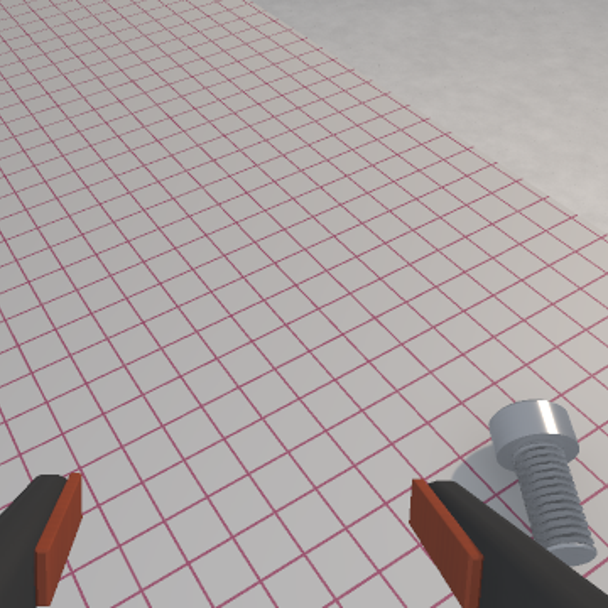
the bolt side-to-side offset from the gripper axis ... right by 12 centimetres
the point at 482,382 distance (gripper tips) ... 22 centimetres
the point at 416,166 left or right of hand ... right
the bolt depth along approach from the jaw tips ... 12 centimetres
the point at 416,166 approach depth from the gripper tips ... 31 centimetres
